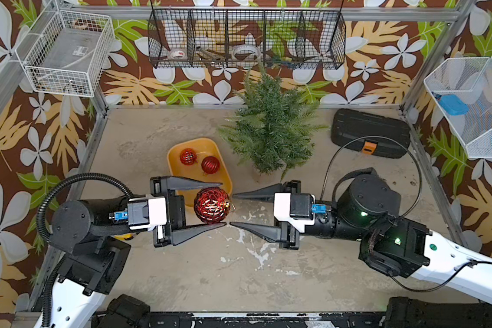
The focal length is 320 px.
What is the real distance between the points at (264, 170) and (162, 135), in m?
0.473
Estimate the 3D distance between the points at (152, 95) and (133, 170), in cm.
32.6
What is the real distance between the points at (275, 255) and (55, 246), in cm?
60.4
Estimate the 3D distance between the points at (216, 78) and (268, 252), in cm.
63.1
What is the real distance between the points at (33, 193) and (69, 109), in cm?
31.5
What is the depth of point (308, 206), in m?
0.388
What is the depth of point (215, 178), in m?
1.036
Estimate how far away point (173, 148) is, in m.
1.025
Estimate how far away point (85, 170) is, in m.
1.109
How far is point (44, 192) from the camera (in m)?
0.906
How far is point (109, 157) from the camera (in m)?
1.082
